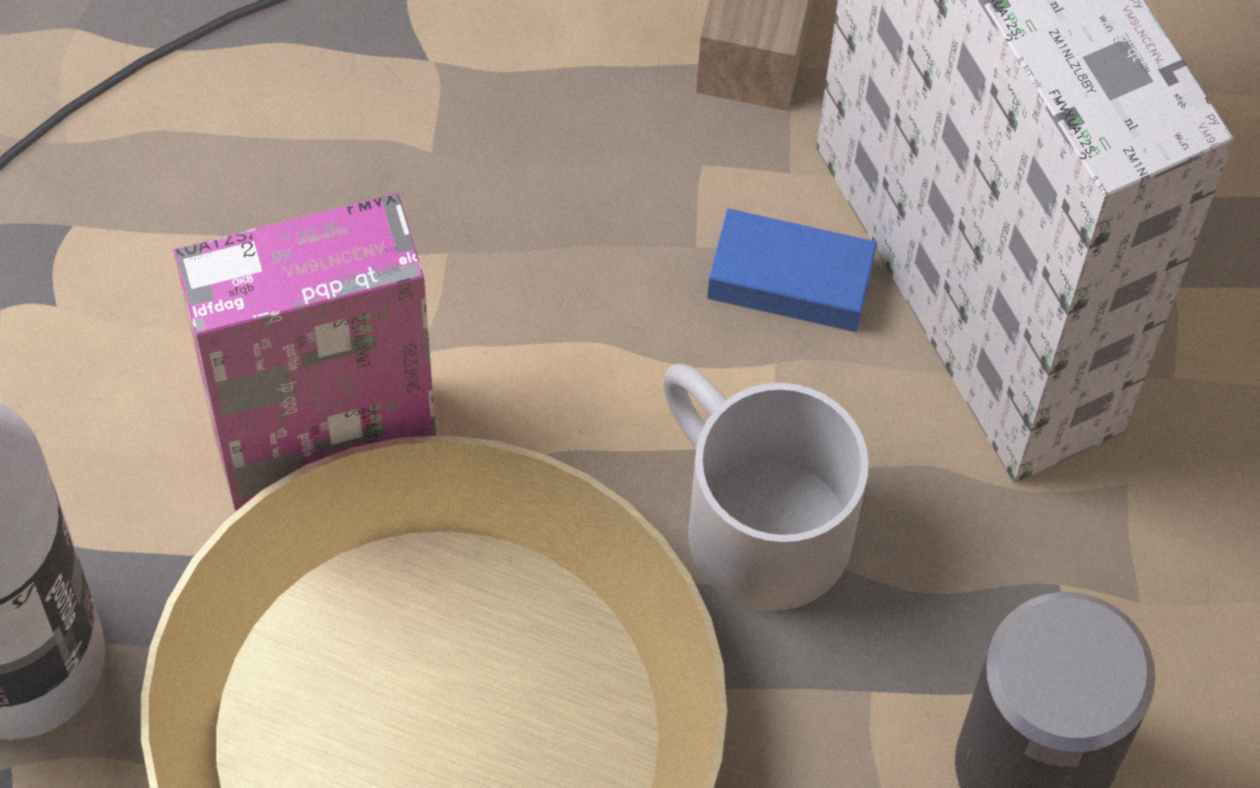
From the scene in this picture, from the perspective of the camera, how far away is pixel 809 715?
1422 mm

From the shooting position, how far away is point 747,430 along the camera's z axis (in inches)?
56.42

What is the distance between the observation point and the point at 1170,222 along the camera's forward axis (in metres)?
1.283

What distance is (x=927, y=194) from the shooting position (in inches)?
55.74

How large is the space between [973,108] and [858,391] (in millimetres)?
203

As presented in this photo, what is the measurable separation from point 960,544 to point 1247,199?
0.220 meters

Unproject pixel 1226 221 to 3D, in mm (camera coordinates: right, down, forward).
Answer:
(272, -79, 1527)

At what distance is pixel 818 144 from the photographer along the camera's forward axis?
5.024ft

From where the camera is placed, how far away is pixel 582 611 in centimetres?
143.6

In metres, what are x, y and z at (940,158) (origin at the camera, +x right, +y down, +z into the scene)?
(0.128, -0.097, 1.381)

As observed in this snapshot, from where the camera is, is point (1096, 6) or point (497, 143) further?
point (497, 143)

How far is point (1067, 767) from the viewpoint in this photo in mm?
1312

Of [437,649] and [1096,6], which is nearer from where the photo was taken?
[1096,6]

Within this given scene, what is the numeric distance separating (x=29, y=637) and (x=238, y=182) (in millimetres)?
286

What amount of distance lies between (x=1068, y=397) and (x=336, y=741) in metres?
0.340

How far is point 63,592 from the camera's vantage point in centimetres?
132.3

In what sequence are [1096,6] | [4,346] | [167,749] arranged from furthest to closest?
[4,346]
[167,749]
[1096,6]
